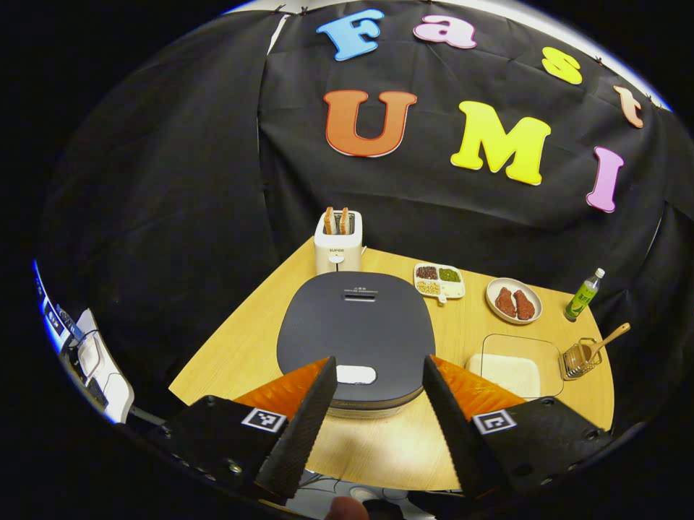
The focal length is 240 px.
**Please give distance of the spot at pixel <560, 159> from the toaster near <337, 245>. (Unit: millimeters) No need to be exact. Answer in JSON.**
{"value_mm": 821}

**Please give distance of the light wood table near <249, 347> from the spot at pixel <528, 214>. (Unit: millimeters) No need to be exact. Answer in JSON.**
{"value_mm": 970}

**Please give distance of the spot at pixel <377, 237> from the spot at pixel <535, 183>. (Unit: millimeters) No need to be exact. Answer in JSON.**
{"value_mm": 640}

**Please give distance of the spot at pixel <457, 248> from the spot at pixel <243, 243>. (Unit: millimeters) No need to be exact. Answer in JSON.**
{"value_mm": 902}

